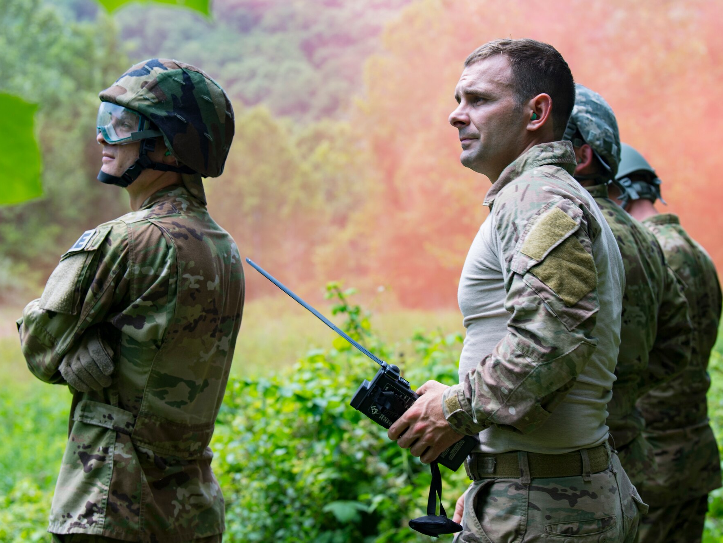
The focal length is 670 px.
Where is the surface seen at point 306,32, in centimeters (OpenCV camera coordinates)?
(-121, -522, 1466)

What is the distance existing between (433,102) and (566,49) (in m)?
2.22

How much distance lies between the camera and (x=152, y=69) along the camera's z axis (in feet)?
7.06

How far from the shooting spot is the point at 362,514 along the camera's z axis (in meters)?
3.57

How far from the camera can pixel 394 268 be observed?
37.2ft

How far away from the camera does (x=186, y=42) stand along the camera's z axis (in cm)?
1434

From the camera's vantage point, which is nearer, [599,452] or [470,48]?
[599,452]

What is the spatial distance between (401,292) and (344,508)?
8082mm

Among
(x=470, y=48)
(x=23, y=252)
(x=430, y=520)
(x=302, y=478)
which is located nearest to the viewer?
(x=430, y=520)

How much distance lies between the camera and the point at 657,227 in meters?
3.29

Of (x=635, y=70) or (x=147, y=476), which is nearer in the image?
(x=147, y=476)

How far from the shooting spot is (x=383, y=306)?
33.2 feet

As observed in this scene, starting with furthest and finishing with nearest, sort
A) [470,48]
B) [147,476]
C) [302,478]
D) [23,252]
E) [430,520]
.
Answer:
1. [23,252]
2. [470,48]
3. [302,478]
4. [147,476]
5. [430,520]

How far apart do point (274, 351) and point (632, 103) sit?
683 cm

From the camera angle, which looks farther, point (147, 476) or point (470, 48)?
point (470, 48)

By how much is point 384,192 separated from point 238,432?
847 cm

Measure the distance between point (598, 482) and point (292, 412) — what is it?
2.30 meters

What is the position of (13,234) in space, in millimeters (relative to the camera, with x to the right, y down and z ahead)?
(-6568, -698, 12520)

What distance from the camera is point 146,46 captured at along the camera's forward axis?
15167mm

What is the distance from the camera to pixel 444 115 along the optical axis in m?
10.6

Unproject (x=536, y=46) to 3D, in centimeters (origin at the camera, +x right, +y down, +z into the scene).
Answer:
(46, -59, 177)

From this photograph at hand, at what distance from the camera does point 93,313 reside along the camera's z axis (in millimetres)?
1907

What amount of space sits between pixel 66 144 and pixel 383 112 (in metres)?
5.76
